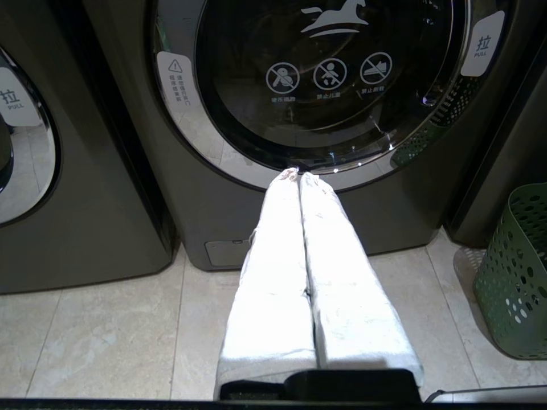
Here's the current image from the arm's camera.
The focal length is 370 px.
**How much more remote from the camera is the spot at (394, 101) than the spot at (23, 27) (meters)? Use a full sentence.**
Taking the spot at (23, 27) as the reference, the spot at (394, 101) is farther away by 0.145 meters.

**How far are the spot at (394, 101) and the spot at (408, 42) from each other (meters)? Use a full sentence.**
Taking depth into account, the spot at (394, 101) and the spot at (408, 42) are 0.100 meters apart.

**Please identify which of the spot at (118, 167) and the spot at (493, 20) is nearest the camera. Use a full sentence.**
When the spot at (118, 167) and the spot at (493, 20) are compared by distance to the camera, the closer is the spot at (493, 20).

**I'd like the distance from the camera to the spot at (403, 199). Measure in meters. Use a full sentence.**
From the lens, the spot at (403, 199) is about 0.837 meters away.

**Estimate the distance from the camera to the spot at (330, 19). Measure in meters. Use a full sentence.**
From the lens, the spot at (330, 19) is about 0.530 meters away.

